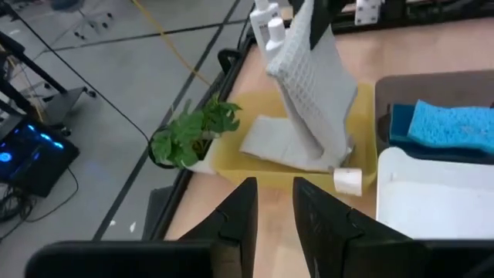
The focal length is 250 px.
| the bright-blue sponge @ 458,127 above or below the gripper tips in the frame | above |
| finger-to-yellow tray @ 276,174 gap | 29cm |
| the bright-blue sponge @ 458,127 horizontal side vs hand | right |
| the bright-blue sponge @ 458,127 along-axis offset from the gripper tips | 21cm |
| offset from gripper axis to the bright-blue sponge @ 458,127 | 26cm to the right; 4cm down |
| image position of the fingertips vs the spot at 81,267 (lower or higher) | higher |
